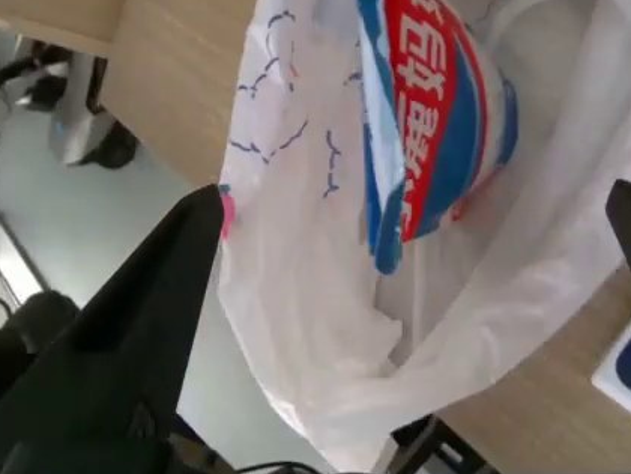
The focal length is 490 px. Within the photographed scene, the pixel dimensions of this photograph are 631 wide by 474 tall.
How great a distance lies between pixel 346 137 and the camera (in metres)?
0.31

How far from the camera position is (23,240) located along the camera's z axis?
239.7 cm

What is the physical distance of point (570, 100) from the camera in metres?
0.23

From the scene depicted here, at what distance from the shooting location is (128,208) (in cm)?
186.7

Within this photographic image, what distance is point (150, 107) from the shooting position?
0.55 meters

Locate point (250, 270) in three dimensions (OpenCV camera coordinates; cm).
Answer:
(-3.5, 1.8, 27.8)

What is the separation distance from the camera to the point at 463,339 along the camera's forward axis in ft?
0.75

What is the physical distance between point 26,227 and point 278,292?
2.45 meters

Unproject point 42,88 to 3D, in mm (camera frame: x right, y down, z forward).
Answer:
(-879, -486, 1696)

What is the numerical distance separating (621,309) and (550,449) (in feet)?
0.31

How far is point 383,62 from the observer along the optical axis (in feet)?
0.50

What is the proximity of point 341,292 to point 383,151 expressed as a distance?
7.14 inches

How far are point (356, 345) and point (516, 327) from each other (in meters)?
0.12

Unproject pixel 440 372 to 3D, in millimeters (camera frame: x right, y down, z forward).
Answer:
(62, 66, 237)

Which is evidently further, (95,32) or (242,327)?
(95,32)

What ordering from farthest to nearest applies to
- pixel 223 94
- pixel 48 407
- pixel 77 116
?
pixel 77 116 > pixel 223 94 > pixel 48 407

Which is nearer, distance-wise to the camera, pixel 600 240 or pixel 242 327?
pixel 600 240

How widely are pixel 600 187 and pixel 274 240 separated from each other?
0.557 ft

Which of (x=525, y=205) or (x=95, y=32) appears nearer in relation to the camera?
(x=525, y=205)

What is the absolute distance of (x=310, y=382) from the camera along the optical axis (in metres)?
0.28

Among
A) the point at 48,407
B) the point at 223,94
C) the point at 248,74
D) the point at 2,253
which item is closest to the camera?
the point at 48,407

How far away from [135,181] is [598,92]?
1.80 meters

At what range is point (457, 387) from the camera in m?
0.23
